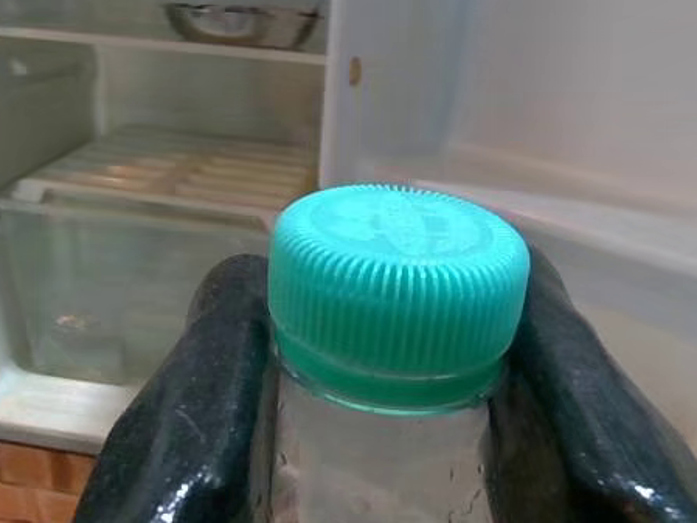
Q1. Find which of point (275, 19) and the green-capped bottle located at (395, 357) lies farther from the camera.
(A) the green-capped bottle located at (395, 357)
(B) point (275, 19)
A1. B

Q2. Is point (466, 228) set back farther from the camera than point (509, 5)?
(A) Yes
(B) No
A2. B

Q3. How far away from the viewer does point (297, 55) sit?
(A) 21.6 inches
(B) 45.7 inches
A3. A

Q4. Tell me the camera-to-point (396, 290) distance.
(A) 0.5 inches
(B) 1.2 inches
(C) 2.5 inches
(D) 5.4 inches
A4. C

